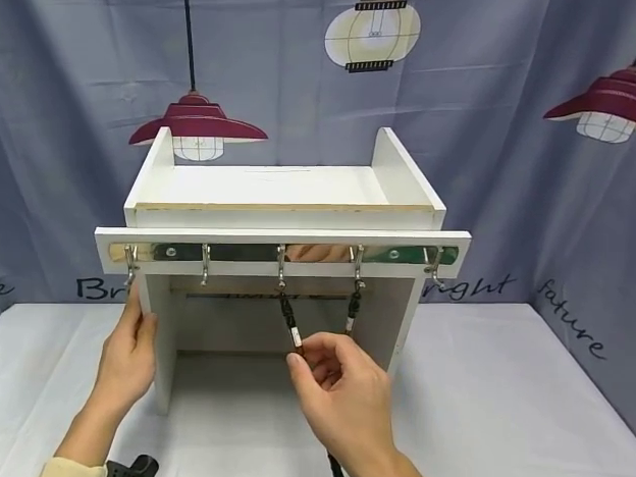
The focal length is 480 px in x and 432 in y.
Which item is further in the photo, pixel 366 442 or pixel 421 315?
pixel 421 315

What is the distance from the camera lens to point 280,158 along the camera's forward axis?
73.2cm

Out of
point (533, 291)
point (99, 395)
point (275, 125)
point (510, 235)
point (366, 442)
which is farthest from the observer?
point (533, 291)

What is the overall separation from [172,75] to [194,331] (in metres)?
0.474

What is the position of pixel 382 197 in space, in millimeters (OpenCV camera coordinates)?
(85, -63, 684)

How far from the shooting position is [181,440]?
66.3 cm

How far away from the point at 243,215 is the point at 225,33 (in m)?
0.298

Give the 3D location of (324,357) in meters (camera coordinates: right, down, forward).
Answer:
(0.005, 0.133, 0.500)

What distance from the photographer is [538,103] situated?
763 mm

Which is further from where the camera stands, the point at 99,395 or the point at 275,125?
the point at 275,125

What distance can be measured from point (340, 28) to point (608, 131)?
45.4cm

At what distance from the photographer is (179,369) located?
30.25 inches

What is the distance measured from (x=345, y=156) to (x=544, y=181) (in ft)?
1.144

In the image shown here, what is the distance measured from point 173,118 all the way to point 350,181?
275mm

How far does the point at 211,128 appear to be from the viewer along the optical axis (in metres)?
0.689

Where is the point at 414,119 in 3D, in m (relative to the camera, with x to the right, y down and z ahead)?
(0.134, -0.188, 0.717)

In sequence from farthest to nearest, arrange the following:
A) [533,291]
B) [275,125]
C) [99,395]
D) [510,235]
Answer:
[533,291] > [510,235] > [275,125] > [99,395]

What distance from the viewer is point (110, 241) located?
0.473 meters

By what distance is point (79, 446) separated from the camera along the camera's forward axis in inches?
17.78

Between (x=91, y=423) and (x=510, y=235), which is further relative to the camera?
(x=510, y=235)

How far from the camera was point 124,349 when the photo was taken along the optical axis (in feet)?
1.707

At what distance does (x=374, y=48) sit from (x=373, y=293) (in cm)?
38.5

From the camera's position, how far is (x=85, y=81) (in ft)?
1.977
